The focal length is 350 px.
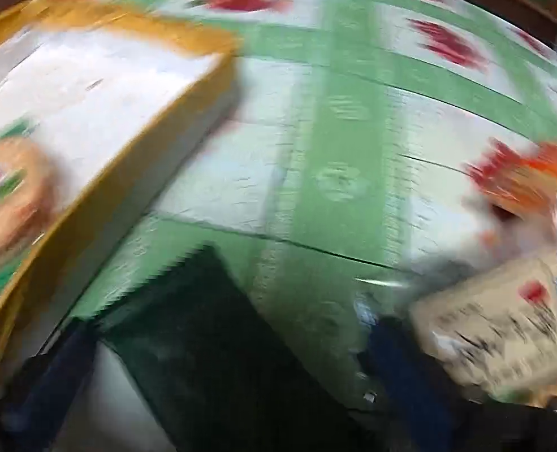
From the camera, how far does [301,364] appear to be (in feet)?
0.362

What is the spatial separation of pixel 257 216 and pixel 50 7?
0.209 metres

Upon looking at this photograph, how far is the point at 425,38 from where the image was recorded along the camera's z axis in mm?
276

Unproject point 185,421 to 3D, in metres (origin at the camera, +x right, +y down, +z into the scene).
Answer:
(-0.027, 0.061, 0.092)

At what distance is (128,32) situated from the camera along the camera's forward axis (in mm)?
173

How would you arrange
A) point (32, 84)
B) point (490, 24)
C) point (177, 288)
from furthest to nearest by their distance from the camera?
point (490, 24), point (32, 84), point (177, 288)

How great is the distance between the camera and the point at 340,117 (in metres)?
0.183

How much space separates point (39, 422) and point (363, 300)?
11.2 cm

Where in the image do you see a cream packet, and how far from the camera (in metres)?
[503, 338], 0.087 metres

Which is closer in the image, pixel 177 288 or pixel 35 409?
pixel 35 409

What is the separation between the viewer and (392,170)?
166 millimetres

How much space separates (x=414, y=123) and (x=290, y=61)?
8.8cm

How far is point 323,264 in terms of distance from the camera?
0.435 ft

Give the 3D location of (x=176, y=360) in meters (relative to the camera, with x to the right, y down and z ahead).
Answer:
(-0.032, 0.043, 0.101)

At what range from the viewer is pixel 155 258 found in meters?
0.124

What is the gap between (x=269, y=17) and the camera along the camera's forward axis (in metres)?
0.252

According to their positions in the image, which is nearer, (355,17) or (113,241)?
(113,241)

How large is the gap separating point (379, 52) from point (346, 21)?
0.057m
